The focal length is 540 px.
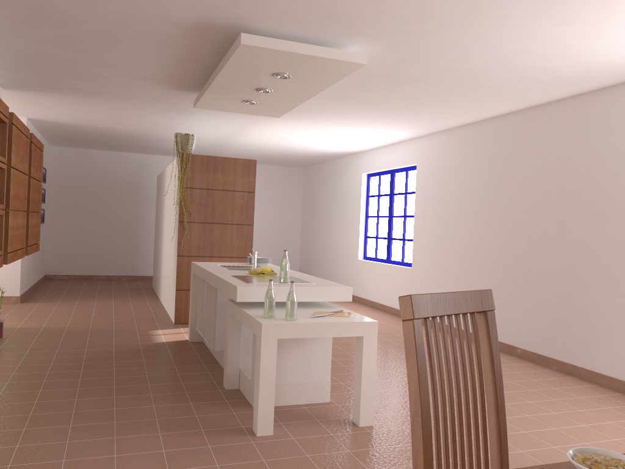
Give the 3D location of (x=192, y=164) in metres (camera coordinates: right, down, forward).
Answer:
(-1.41, -0.82, 6.35)

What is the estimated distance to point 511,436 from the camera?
326 centimetres

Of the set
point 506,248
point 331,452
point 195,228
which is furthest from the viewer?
point 195,228

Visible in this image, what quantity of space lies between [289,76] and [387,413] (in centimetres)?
255

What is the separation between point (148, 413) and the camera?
337 cm

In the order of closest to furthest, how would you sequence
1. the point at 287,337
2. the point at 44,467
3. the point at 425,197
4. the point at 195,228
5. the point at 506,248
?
the point at 44,467 < the point at 287,337 < the point at 506,248 < the point at 195,228 < the point at 425,197

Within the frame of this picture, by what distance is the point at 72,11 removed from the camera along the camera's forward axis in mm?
3431

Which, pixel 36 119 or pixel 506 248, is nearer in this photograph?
pixel 506 248

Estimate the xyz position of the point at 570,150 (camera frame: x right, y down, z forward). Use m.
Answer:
(2.34, -0.76, 4.91)

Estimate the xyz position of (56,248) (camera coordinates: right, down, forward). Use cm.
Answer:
(-481, 26, 1016)

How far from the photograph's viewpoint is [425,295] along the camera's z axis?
126cm

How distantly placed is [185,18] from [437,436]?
3079 mm

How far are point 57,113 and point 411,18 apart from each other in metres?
5.23

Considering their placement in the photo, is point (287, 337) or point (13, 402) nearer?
point (287, 337)

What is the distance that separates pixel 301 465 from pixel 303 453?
0.15 metres

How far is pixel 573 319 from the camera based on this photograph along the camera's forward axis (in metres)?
4.81

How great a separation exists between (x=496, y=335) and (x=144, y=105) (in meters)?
5.59

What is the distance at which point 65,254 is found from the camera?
10215 mm

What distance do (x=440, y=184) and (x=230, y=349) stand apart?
3.94 meters

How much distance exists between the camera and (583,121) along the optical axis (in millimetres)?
4785

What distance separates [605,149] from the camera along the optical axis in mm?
4559

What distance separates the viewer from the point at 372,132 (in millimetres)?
7143

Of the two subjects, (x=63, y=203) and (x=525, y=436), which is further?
(x=63, y=203)
